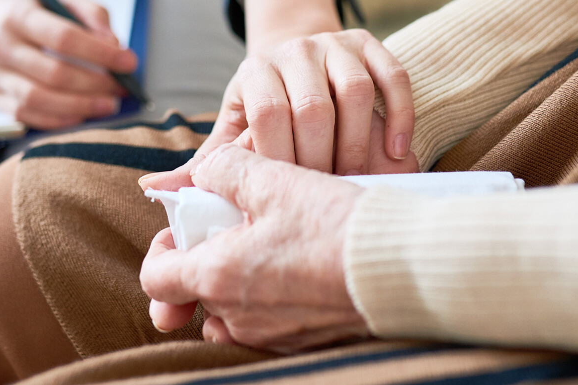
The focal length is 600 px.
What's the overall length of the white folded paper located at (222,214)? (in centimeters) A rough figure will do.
around 19 cm
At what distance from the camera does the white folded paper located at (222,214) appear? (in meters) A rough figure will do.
That's 0.31 m.
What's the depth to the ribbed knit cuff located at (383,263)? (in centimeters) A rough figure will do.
Estimated at 27 cm.
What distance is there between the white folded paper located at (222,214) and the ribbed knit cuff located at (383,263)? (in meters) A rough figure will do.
~0.09 m
